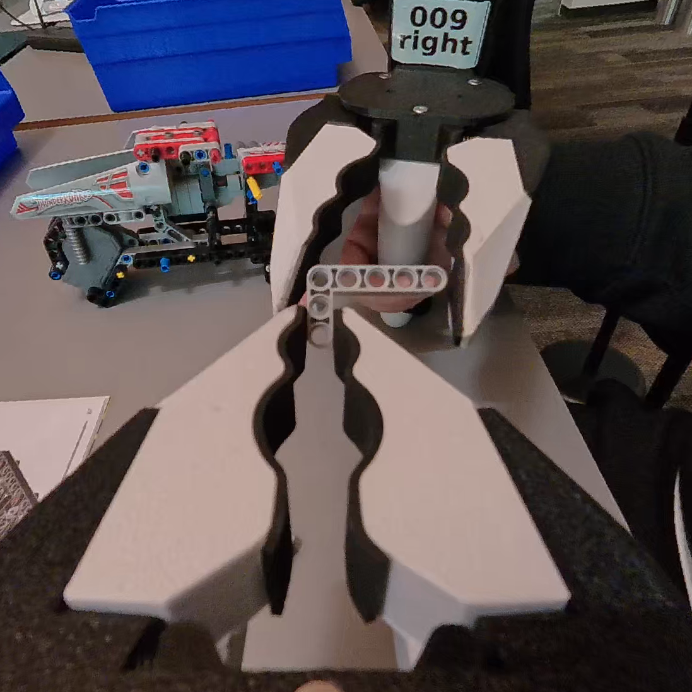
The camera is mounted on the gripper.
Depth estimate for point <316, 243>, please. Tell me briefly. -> The scene depth at point <316, 243> is 16.1 centimeters.
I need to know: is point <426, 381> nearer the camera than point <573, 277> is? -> Yep
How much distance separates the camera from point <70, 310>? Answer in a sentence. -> Relative to the camera, point <70, 310> sits at a depth of 32.7 centimeters.
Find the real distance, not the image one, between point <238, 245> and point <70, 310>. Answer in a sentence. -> The direct distance between point <238, 245> and point <70, 310> works out to 11.9 centimeters.
